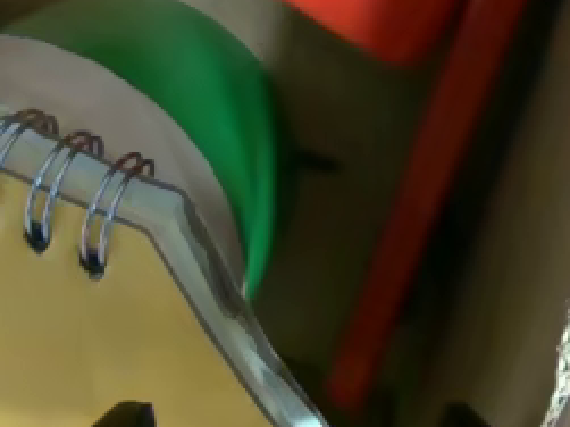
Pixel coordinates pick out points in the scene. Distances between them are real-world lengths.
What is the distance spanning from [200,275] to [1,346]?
3.3 centimetres

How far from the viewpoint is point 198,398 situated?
10.8 cm

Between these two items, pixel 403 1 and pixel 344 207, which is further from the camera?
pixel 344 207

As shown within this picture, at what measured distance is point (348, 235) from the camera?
19.4 centimetres

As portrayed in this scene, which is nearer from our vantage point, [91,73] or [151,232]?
[151,232]

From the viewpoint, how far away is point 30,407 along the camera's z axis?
11.1 centimetres

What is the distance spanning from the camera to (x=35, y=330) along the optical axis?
0.107 meters

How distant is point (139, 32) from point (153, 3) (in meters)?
0.020

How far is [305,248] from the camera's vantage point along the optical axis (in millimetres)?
199

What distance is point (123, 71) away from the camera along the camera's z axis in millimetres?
132

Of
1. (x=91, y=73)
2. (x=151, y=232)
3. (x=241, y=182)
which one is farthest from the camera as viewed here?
(x=241, y=182)

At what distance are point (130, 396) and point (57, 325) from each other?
15 mm

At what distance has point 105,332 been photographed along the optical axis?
0.104 m

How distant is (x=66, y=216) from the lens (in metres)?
0.101

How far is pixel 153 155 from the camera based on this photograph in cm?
11.4

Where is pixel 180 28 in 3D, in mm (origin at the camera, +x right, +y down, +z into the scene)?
(-23, -41, 161)

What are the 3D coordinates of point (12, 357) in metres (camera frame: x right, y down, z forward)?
(-0.040, 0.021, 0.109)

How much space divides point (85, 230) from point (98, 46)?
51mm

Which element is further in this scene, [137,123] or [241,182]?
[241,182]

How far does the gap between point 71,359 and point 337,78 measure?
0.096 m

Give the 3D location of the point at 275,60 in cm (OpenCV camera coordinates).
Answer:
(-0.2, -3.7, 17.5)

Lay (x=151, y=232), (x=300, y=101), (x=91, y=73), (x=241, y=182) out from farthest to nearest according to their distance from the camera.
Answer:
(x=300, y=101)
(x=241, y=182)
(x=91, y=73)
(x=151, y=232)

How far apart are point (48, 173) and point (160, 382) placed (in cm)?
3.3
